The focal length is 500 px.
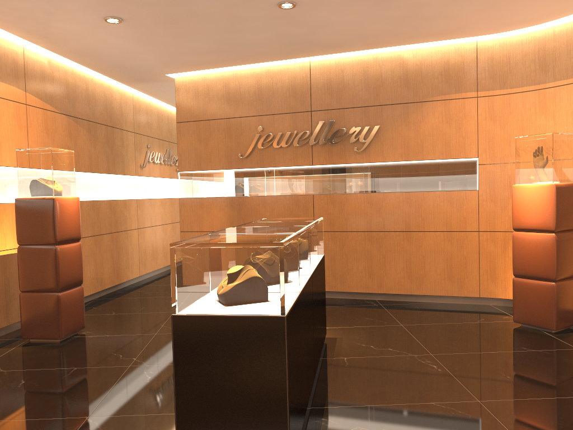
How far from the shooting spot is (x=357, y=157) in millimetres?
6668

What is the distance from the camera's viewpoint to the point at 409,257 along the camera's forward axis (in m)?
6.50

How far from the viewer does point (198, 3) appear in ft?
15.6

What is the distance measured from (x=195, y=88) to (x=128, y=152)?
70.6 inches

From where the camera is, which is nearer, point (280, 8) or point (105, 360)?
point (105, 360)

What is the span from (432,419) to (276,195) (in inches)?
172

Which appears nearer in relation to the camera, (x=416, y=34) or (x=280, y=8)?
(x=280, y=8)

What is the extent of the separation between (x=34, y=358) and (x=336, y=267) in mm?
3807

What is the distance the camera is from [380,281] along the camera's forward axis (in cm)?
665

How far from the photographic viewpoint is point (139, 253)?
28.4 feet

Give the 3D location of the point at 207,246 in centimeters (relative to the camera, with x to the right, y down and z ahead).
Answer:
(-41, 16, 255)

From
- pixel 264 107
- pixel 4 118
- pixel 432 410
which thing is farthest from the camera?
pixel 264 107

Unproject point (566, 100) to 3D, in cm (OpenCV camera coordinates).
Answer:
(312, -128, 553)

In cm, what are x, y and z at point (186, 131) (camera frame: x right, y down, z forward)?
(-152, -126, 752)

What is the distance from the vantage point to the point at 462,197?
6252 millimetres

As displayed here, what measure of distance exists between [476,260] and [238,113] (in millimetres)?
3828

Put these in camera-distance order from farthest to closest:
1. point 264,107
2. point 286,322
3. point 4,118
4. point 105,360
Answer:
1. point 264,107
2. point 4,118
3. point 105,360
4. point 286,322

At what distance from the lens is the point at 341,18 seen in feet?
17.3

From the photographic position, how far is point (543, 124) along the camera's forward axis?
5.75 metres

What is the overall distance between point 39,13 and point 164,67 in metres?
2.27

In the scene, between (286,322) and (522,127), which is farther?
(522,127)

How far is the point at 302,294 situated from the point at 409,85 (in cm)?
419

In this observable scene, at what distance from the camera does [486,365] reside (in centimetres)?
411
